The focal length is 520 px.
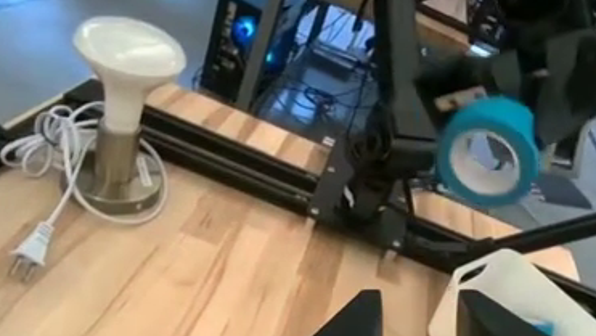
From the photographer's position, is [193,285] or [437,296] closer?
[193,285]

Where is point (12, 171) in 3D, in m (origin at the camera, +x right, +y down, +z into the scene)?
(-0.285, 0.006, 0.571)

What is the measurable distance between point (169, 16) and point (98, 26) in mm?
2919

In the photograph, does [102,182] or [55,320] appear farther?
[102,182]

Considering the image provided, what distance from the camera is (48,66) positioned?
242.0 centimetres

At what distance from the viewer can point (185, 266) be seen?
52.9 cm

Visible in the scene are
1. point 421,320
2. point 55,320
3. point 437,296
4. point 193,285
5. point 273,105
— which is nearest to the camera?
point 55,320

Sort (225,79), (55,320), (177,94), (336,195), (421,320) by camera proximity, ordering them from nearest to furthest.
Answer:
(55,320) → (421,320) → (336,195) → (177,94) → (225,79)

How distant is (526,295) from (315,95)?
206.4 cm

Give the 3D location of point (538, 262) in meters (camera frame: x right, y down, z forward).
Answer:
(0.364, 0.142, 0.737)

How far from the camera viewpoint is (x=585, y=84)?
0.302 metres

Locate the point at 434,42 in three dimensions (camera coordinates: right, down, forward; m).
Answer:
(0.456, -0.415, 1.728)

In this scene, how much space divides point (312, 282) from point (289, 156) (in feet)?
0.790

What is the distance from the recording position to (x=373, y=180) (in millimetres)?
616

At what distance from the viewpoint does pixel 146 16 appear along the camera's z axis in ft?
10.400

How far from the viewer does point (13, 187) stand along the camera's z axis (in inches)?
21.74

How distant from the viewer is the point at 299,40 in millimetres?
2786

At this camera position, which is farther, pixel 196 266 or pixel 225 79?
pixel 225 79

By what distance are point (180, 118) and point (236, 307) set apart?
308mm

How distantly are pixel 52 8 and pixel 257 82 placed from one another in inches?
54.26

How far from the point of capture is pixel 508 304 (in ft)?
1.855

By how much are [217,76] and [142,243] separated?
2.100 metres

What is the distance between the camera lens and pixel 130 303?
474mm
